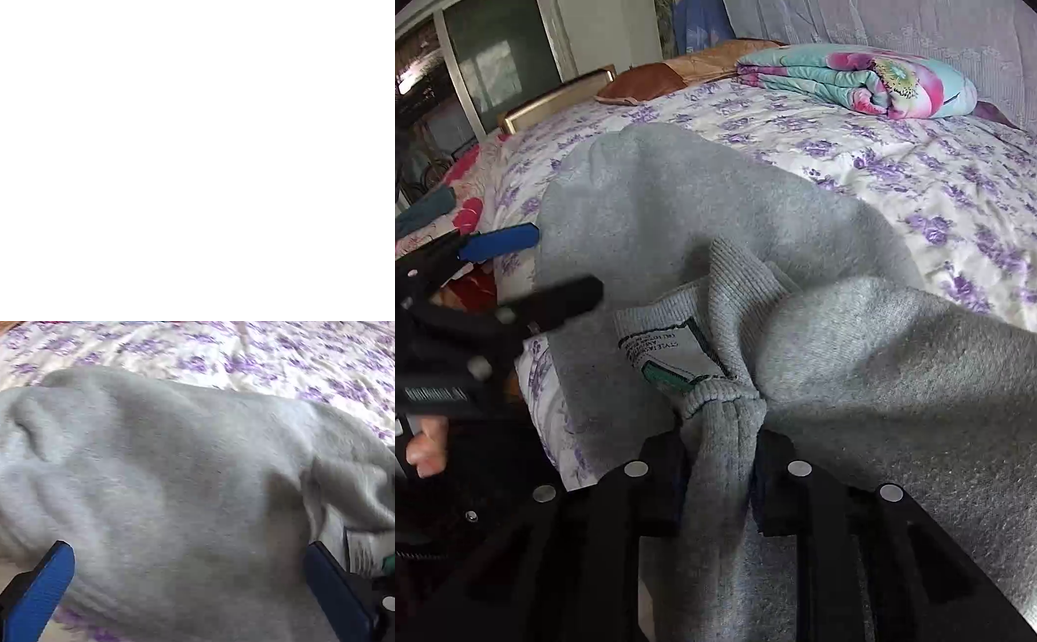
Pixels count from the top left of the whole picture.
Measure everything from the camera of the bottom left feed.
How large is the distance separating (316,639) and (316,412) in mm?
178

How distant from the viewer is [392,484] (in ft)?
0.448

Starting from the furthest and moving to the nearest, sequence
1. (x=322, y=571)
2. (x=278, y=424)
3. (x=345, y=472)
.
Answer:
1. (x=278, y=424)
2. (x=345, y=472)
3. (x=322, y=571)

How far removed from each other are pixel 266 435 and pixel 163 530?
0.092 m

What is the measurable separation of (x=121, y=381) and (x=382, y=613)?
0.181 m

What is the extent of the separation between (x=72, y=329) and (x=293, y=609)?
56.5cm

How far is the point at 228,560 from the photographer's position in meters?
0.140

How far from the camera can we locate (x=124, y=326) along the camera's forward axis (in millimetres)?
457

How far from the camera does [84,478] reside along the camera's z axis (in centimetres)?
15.1

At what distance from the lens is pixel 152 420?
0.164 meters

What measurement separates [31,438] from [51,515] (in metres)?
0.060

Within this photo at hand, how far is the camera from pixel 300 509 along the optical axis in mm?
162

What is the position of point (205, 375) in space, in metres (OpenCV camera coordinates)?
(0.011, -0.123, 0.309)

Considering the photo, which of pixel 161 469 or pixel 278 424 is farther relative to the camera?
pixel 278 424

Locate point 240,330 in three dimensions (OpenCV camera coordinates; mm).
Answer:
(81, -276, 458)

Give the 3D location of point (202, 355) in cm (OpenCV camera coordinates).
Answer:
(0.8, -16.7, 34.7)

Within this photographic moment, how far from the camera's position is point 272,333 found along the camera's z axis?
0.474 metres

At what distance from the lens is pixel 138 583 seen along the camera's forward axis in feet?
0.396

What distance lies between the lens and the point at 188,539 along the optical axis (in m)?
0.145

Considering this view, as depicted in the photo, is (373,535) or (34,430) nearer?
(373,535)

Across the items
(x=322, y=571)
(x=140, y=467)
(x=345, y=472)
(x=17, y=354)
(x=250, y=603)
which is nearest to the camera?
(x=322, y=571)

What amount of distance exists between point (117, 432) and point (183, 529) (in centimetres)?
7.1
